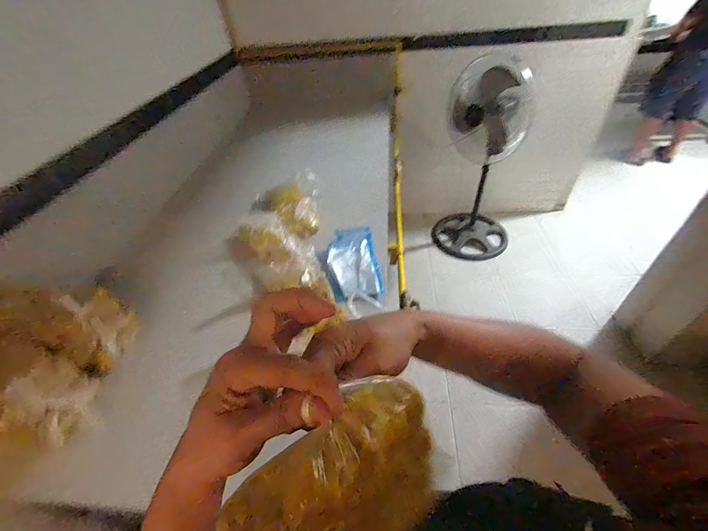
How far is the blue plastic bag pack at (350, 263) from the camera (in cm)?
90.4
